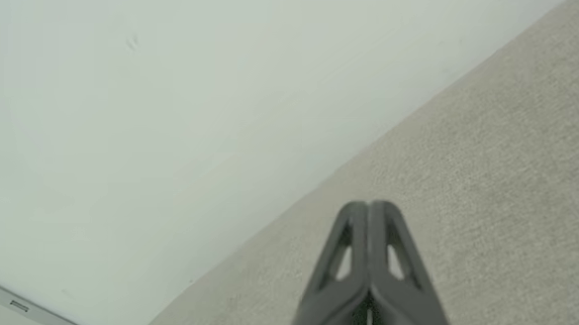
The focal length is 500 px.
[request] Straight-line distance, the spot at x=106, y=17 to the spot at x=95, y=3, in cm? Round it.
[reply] approx. 2 cm
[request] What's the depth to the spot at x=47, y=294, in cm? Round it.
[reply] approx. 111 cm
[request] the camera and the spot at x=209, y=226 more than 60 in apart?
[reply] no
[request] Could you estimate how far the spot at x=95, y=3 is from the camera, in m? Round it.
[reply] approx. 0.68 m
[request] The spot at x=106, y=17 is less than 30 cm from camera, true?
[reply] no
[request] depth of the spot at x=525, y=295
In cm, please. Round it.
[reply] approx. 22 cm
